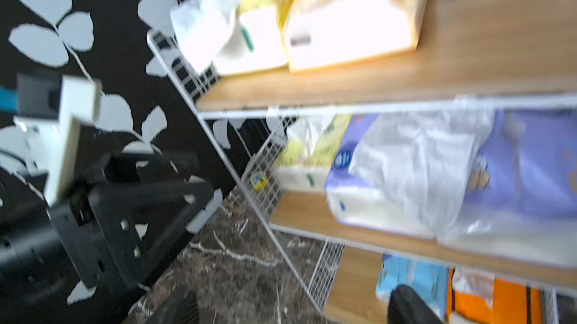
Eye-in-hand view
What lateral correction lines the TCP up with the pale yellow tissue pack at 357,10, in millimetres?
41 millimetres right
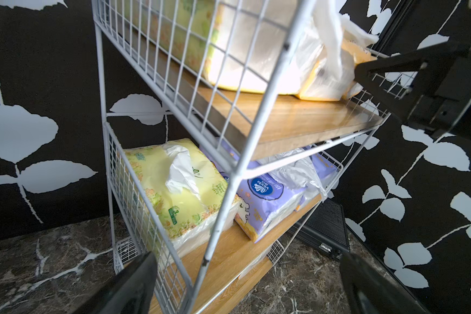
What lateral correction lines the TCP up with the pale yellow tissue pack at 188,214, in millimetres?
59 millimetres left
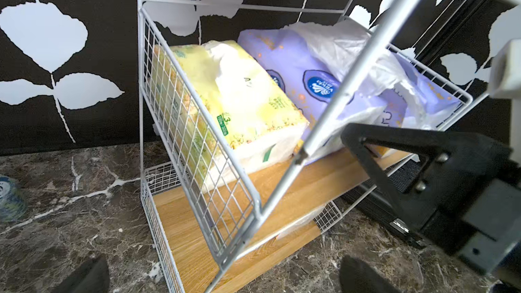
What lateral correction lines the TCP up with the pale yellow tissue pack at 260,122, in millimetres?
24 millimetres right
